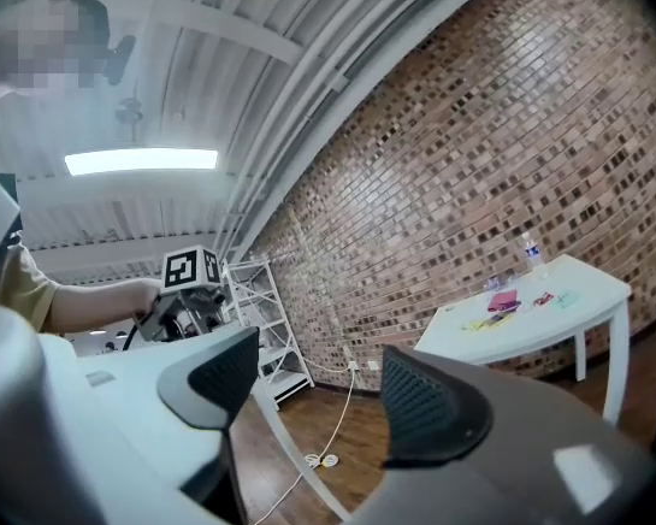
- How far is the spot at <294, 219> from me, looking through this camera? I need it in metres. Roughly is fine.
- 1.98m
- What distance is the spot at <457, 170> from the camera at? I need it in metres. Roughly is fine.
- 0.85m
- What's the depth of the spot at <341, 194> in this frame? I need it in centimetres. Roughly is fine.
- 147cm
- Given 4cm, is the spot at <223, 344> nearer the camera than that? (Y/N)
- N
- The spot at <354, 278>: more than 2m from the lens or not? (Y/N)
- N
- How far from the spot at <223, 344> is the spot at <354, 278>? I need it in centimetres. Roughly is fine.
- 149cm
